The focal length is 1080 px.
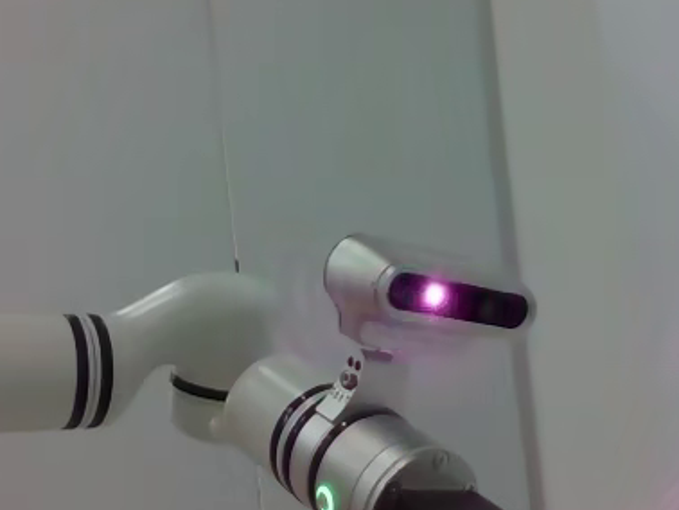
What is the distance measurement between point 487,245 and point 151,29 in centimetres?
49.8

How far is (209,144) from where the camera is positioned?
1.364 m

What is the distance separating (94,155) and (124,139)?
0.042 metres

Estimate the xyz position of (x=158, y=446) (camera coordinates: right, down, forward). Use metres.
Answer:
(-0.228, 0.242, 1.386)

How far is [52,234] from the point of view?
135.1 centimetres

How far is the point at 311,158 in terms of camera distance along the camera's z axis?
1.373m

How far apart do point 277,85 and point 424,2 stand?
0.707 ft

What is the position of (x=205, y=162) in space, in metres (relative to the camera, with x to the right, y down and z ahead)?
(-0.166, -0.115, 1.363)

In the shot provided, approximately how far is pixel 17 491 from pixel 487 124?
0.755m

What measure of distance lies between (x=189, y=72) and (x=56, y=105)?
16.5cm

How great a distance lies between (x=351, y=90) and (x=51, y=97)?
0.367m

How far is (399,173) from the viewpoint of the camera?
1.379 m

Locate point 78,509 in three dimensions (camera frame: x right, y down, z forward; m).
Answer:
(-0.329, 0.321, 1.393)

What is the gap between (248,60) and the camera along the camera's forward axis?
1.371m

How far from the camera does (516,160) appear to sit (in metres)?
1.304

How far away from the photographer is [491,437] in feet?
4.519

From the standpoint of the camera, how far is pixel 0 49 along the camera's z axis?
4.432 feet

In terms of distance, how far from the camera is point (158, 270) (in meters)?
1.358
